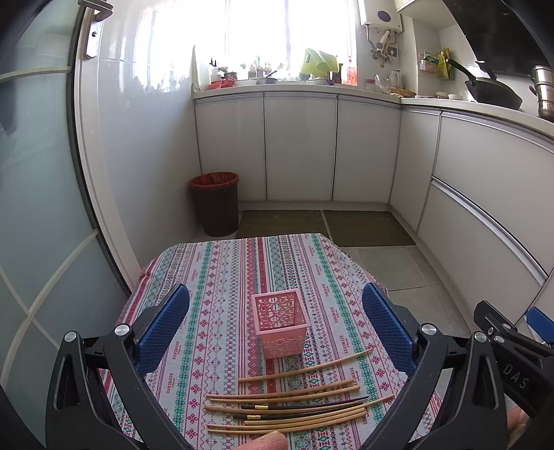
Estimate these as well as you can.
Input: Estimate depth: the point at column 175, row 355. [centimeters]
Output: The depth at the point at column 175, row 355 is 30.2 centimetres.
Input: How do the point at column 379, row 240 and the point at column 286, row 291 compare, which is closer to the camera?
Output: Between the point at column 379, row 240 and the point at column 286, row 291, the lens is nearest to the point at column 286, row 291.
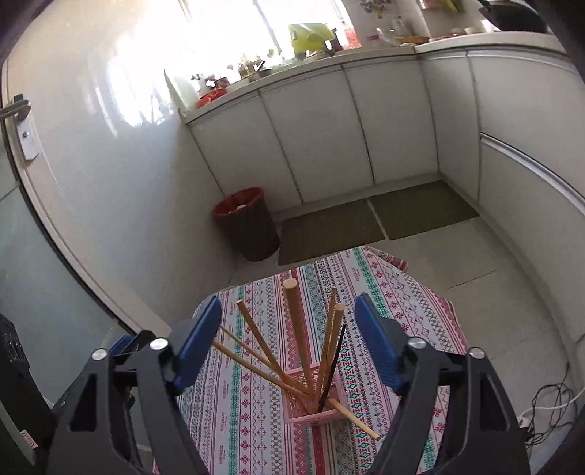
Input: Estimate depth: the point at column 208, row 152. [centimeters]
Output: The depth at the point at column 208, row 152 is 103.2 centimetres.
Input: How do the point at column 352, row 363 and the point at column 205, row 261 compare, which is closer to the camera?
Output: Between the point at column 352, row 363 and the point at column 205, row 261, the lens is nearest to the point at column 352, row 363.
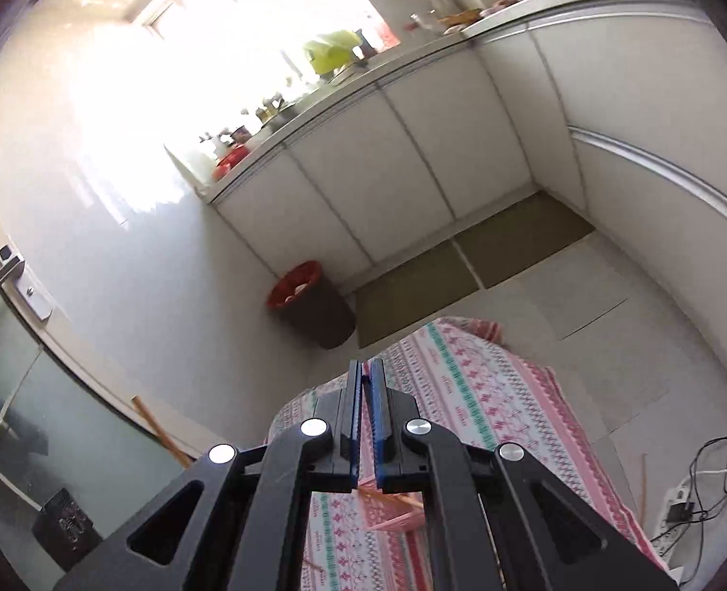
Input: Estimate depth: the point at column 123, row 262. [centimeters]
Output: The depth at the point at column 123, row 262 is 58.6 centimetres.
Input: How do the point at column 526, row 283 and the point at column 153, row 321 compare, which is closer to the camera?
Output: Between the point at column 526, row 283 and the point at column 153, row 321, the lens is nearest to the point at column 153, row 321.
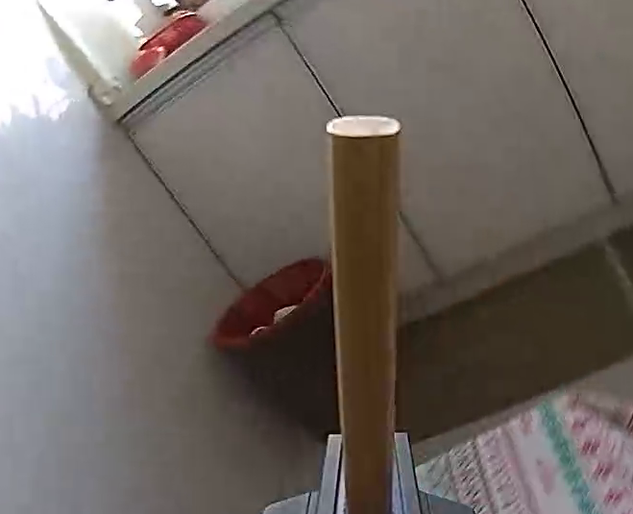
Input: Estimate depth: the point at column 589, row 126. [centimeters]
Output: The depth at the point at column 589, row 126 is 99.5 centimetres.
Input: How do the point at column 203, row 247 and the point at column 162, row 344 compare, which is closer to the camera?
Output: Between the point at column 203, row 247 and the point at column 162, row 344, the lens is nearest to the point at column 162, row 344.
